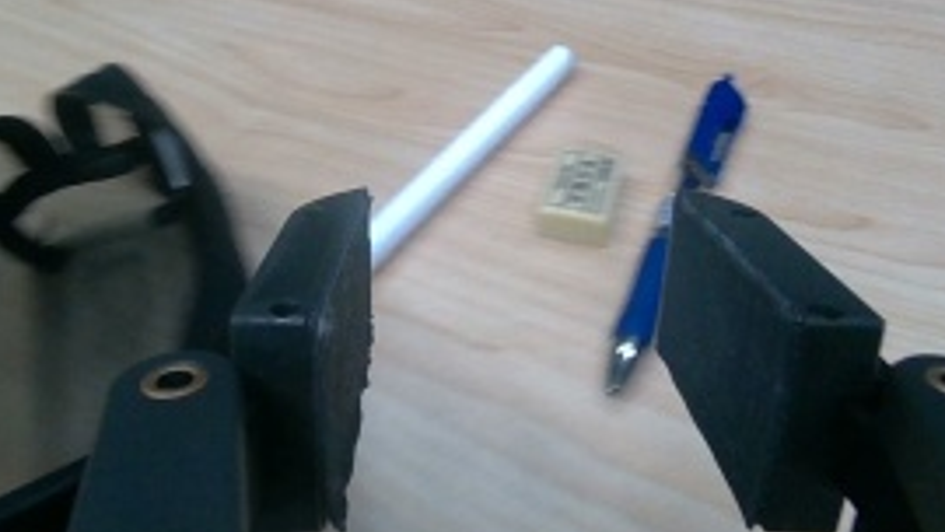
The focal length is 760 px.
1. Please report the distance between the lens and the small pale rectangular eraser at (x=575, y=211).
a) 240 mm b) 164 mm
a) 240 mm
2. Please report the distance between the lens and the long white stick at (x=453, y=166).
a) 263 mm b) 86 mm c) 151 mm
a) 263 mm
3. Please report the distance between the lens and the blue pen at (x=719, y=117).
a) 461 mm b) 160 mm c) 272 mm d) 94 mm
c) 272 mm
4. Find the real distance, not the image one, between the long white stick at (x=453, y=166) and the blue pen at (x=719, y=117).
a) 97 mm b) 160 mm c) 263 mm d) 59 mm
a) 97 mm
